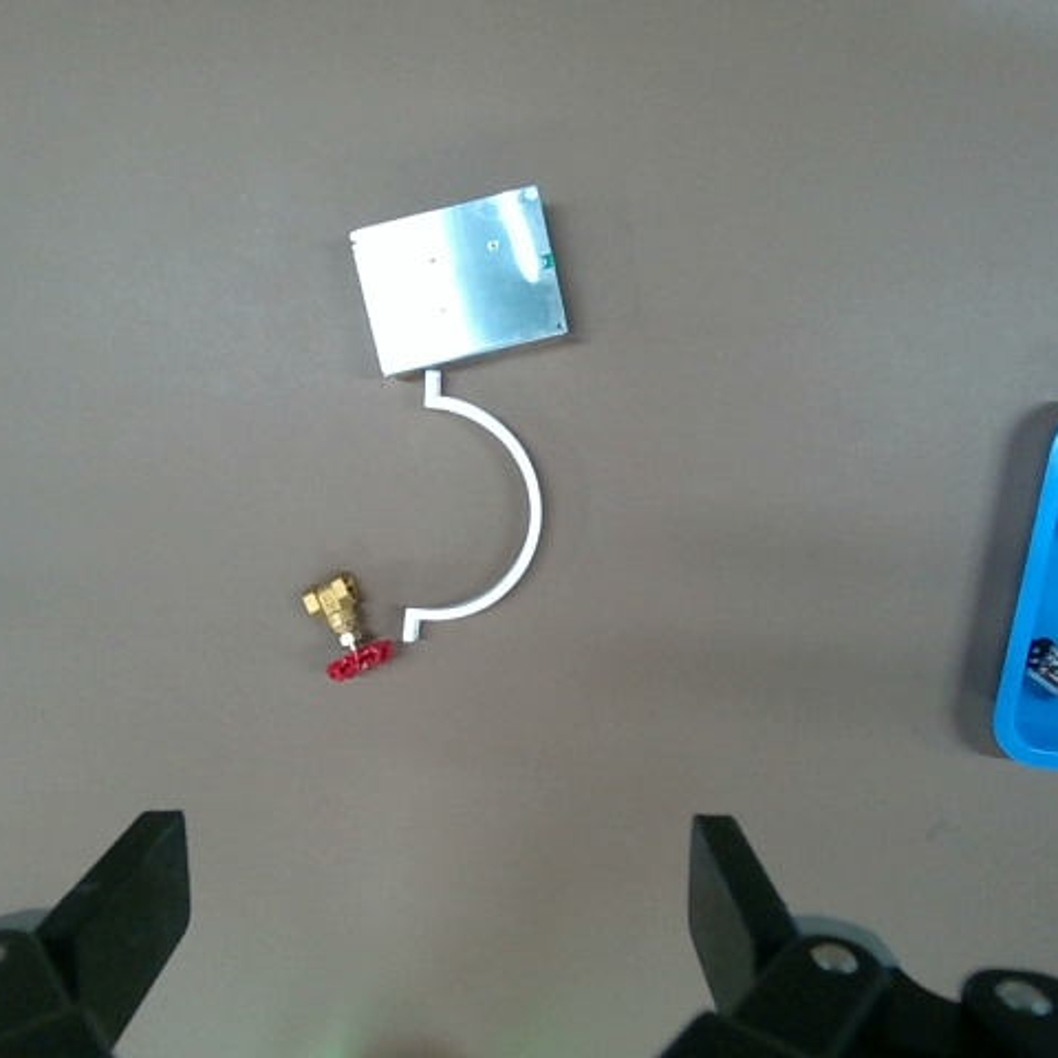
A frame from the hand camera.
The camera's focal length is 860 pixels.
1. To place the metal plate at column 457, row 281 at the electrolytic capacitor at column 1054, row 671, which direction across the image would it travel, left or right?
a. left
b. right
b
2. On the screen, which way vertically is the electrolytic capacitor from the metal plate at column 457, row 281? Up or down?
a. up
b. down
b
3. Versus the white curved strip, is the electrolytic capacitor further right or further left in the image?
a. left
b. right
b
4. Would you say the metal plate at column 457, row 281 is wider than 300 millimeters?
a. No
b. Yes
a
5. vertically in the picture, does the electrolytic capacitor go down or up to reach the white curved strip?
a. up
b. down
a
